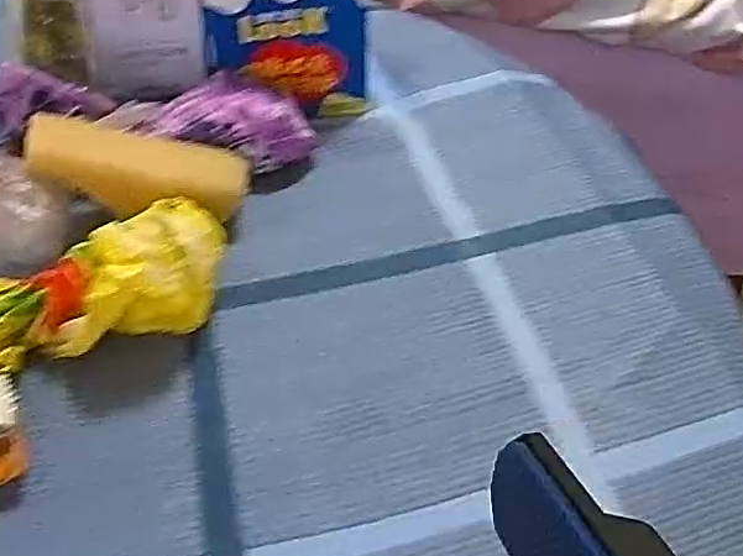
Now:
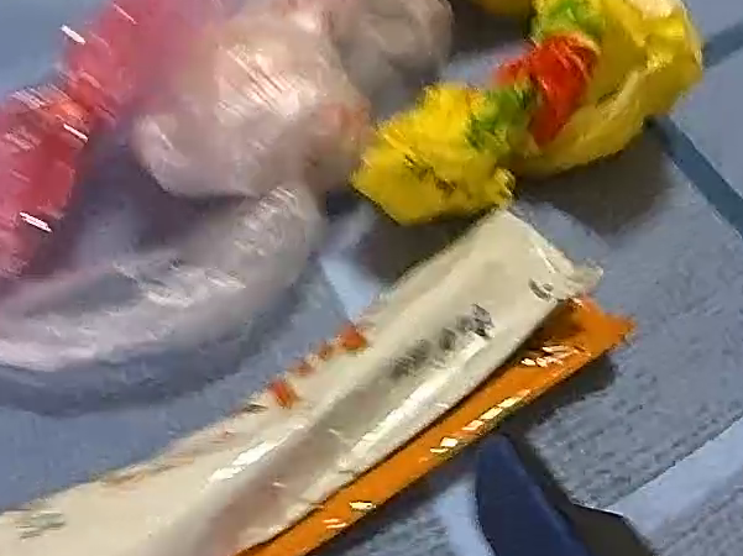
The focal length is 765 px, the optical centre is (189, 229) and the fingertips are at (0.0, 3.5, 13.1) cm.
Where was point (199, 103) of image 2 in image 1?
out of view
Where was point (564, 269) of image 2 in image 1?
[5, 424]
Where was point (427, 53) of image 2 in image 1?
[32, 249]
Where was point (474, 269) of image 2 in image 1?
out of view
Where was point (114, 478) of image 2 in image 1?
out of view
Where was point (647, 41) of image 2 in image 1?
[102, 275]
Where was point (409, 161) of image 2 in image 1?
out of view
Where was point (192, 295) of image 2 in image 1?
out of view
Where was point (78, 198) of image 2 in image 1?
out of view
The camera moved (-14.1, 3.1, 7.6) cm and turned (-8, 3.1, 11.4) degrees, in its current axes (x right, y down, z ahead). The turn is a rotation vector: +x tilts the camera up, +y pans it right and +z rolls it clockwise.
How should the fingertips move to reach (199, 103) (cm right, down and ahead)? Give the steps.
In image 1: out of view, so can't triangulate
Depth ≈ 17.6 cm
Right of the camera = (x − centre x) × depth / focal length = (199 − 189) × 17.6 / 765 = 0.2 cm
Down from the camera = (y − centre y) × depth / focal length = (103 − 229) × 17.6 / 765 = -2.9 cm
Offset = (right, down, depth) − fingertips = (0.2, -2.9, 17.6) − (0.0, 3.5, 13.1) = (0.2, -6.4, 4.5) cm
If I closed now, would that point be between the fingertips? no
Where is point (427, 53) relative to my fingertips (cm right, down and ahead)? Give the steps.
In image 1: (32, 249)
Lens distortion: large, but it mostly cancels out here
With the camera's turn undone = (32, 249) rotated by (8, -3.1, -11.4) degrees = (-16, 178)
Parallax in x = -16 − 427 = -443 px
Pixels from centre = -16 − 189 = -205 px
Depth = (focal length × move right − pixels from centre × move ahead) / parallax = (765 × (-14.1) − (-205) × 7.6) / (-443) = (-10786.5 − (-1558)) / (-443) = -9228.5 / (-443) = 20.8 cm
Right of the camera ≈ 6.9 cm
Down from the camera ≈ -5.1 cm
Offset = (right, down, depth) − fingertips = (6.9, -5.1, 20.8) − (0.0, 3.5, 13.1) = (6.9, -8.6, 7.7) cm
If I closed now, would that point be between the fingertips? no
